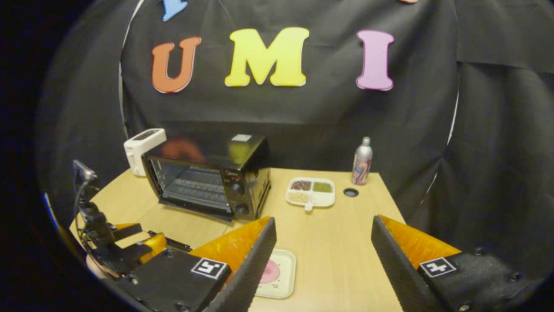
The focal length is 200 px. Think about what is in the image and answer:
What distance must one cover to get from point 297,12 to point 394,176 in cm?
99.8

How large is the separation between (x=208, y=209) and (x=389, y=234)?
526 millimetres

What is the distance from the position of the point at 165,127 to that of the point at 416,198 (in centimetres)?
137.5

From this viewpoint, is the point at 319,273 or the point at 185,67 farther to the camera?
the point at 185,67

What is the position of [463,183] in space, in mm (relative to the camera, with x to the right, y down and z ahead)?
(794, 162, 544)

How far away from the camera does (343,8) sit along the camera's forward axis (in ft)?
1.879

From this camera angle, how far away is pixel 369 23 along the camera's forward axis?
57.8 cm

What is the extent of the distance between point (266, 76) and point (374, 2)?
643 millimetres

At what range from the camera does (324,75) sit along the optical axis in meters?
0.717

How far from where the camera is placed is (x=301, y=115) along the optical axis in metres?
0.798

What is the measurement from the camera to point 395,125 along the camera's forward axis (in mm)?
731

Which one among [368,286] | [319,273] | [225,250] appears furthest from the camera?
[319,273]

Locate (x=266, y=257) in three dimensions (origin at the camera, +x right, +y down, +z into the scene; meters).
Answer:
(-0.012, 0.080, 0.119)

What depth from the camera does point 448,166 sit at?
25.99 inches

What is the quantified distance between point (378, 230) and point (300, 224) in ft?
1.381

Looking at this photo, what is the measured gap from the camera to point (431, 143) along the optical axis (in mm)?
710

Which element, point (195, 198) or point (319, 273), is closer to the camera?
point (319, 273)

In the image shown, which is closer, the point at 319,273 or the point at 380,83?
the point at 319,273

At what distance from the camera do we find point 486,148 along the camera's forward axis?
41.8 cm

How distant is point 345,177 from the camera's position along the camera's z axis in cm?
74.5

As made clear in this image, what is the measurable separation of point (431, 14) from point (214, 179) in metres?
1.277

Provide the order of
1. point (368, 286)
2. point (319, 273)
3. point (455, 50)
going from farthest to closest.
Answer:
point (455, 50), point (319, 273), point (368, 286)

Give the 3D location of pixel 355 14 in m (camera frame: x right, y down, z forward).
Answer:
(0.295, -0.691, 0.572)
